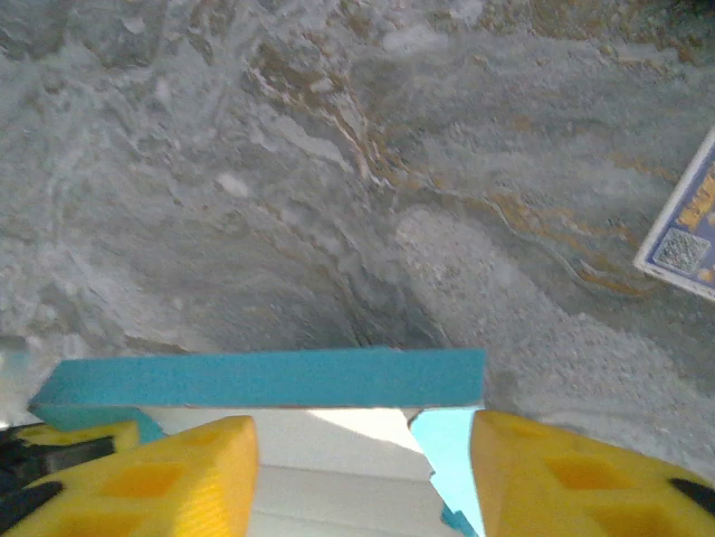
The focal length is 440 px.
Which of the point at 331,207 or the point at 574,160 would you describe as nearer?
the point at 574,160

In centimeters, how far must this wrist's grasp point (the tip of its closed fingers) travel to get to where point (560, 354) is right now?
15.0

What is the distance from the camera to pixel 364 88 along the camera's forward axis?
0.25m

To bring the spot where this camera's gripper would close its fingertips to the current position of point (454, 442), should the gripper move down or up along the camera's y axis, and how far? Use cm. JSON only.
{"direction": "down", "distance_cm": 2.4}

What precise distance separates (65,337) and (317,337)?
34.0 centimetres

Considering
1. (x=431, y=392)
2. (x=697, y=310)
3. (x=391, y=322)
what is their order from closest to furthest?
(x=431, y=392) → (x=697, y=310) → (x=391, y=322)

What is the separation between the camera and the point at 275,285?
30.0cm

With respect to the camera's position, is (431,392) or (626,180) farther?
(626,180)

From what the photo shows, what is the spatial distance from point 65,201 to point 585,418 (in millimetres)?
492

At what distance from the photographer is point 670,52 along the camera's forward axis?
178 mm

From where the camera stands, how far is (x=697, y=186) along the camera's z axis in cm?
16.2

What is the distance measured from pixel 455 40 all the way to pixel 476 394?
7.07 inches

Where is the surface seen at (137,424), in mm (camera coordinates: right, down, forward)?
(-123, 87, 242)

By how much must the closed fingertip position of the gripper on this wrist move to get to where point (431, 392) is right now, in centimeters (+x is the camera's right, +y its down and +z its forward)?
(2.3, 0.6, 5.2)

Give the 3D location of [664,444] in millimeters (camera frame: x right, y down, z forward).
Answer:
(134, 77, 189)

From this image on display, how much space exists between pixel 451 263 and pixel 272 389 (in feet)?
0.38

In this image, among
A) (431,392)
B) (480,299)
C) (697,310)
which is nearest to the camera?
(431,392)

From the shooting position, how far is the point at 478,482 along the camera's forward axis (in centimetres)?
8.9

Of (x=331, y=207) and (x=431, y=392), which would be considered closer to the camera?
(x=431, y=392)

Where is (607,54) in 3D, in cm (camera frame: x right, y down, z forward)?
(10.9, -9.4, 19.0)

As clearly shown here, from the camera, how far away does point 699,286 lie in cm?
16.4

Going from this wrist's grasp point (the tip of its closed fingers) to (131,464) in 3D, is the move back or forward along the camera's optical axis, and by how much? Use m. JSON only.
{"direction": "back", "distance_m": 0.022}

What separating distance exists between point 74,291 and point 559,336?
456mm

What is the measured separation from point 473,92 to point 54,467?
0.894 feet

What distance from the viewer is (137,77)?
14.35 inches

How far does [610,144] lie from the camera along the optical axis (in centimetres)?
19.1

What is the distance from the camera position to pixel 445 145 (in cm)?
23.1
